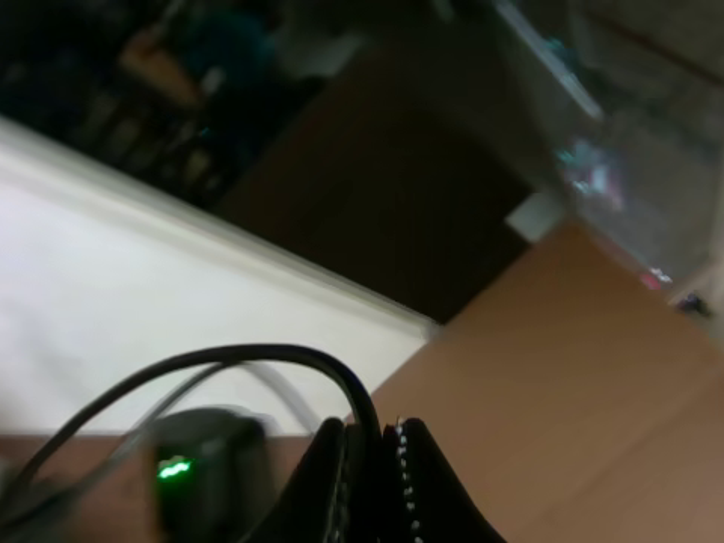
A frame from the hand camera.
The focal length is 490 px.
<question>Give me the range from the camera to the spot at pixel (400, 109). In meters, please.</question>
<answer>Approx. 0.966 meters.</answer>
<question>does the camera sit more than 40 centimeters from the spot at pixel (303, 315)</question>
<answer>Yes.</answer>
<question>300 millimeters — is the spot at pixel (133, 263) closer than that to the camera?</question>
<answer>No.</answer>
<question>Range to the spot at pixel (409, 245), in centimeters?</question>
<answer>Approx. 120.2 centimeters.</answer>
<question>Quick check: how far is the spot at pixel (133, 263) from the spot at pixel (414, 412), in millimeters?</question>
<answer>Approx. 730 millimeters.</answer>
